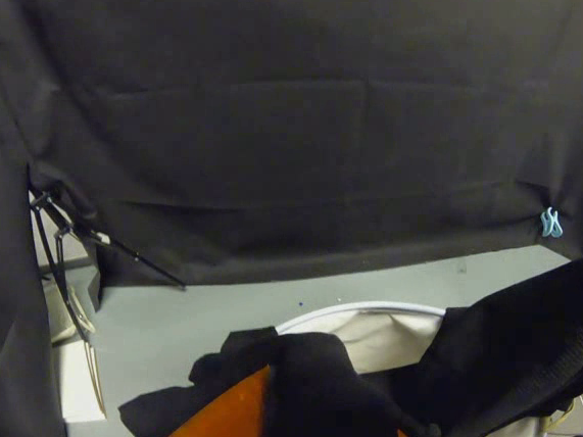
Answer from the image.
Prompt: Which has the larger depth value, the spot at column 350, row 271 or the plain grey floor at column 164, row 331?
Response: The spot at column 350, row 271

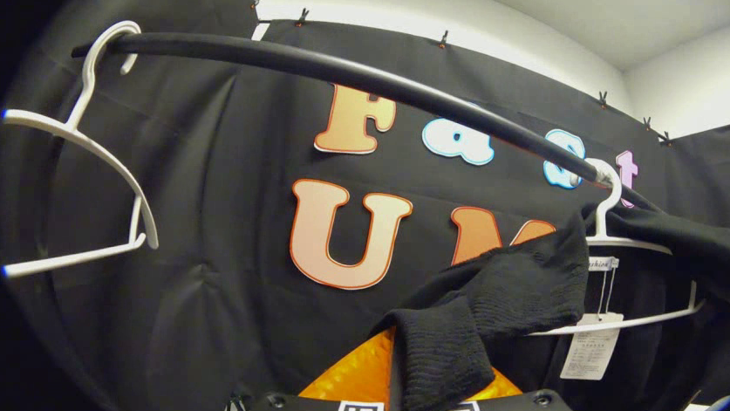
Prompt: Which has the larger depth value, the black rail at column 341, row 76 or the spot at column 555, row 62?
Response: The spot at column 555, row 62

